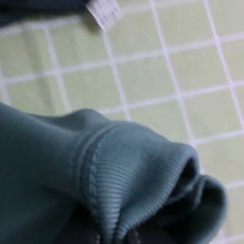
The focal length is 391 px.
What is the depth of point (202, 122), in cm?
31.8
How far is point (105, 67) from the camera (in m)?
0.313
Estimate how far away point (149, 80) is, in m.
0.317
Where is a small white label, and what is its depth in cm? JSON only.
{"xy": [104, 8], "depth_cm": 31.1}
